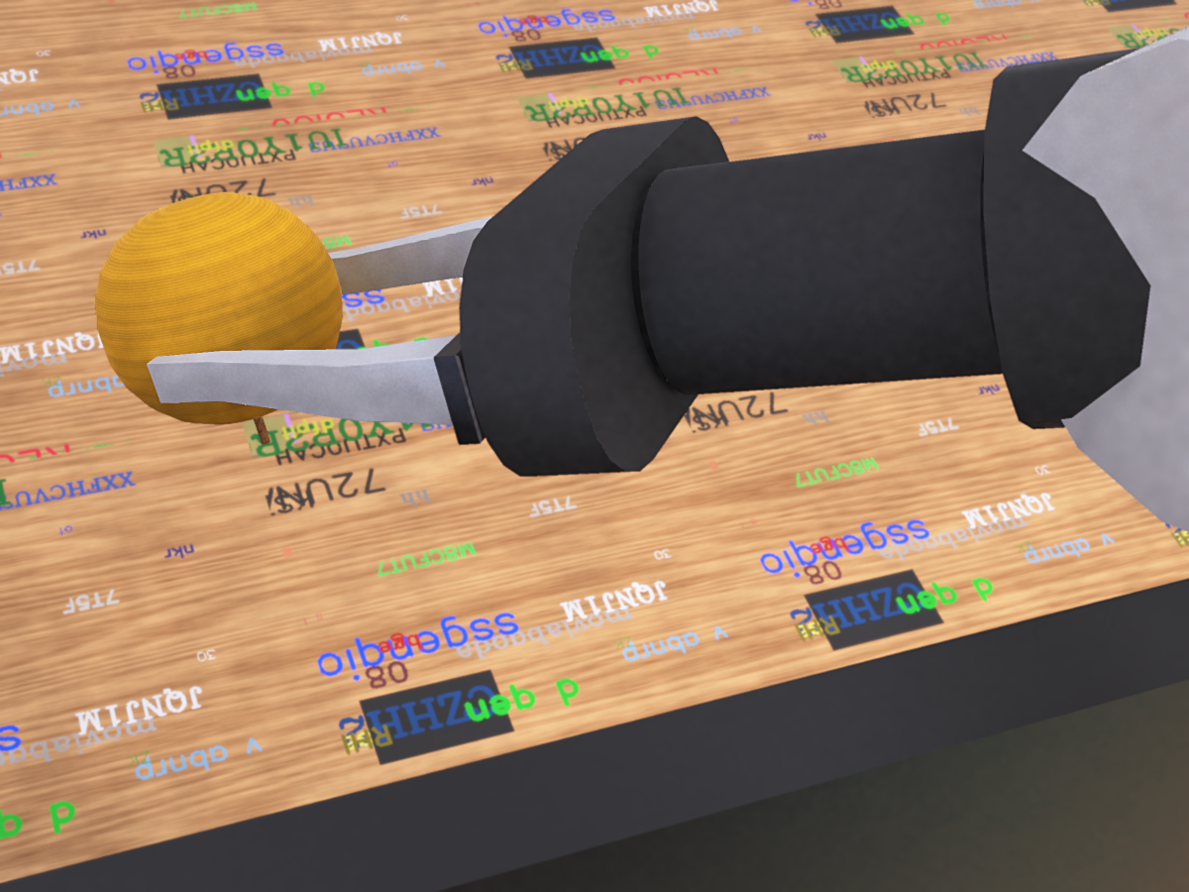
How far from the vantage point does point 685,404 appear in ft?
1.29

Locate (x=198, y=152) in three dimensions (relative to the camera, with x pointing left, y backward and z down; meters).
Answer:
(0.392, -1.659, -0.291)

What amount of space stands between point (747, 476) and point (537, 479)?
0.19m

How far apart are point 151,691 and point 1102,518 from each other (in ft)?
2.75

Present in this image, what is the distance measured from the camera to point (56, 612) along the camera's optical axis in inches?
50.75

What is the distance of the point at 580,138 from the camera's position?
1759mm

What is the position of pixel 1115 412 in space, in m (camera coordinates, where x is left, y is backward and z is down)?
(-0.102, -0.329, -0.007)

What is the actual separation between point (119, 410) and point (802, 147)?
788mm

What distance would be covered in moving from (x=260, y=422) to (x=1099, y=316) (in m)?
0.23

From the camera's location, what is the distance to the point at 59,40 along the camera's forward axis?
1743mm

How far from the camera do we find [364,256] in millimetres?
452

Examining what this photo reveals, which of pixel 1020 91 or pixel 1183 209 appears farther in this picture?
pixel 1020 91

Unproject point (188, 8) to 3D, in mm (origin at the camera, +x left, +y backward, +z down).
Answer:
(438, -1809, -472)

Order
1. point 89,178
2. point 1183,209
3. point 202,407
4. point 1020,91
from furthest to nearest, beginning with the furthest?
point 89,178
point 202,407
point 1020,91
point 1183,209

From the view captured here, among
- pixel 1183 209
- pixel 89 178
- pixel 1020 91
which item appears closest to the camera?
pixel 1183 209

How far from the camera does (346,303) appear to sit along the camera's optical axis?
1.55m

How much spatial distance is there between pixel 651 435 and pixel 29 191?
1.35m

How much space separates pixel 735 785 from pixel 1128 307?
0.12 meters

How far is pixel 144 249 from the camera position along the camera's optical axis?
411mm

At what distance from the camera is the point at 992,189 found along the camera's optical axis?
0.32 meters

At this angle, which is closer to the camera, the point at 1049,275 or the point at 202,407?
the point at 1049,275

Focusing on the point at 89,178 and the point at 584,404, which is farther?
the point at 89,178

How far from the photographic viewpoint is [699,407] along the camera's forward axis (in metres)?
1.53
